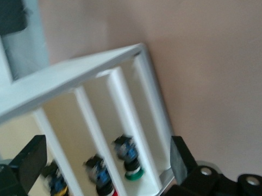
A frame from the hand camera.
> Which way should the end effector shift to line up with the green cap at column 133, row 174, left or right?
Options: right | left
right
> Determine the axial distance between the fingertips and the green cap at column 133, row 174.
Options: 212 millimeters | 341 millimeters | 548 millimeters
212 millimeters
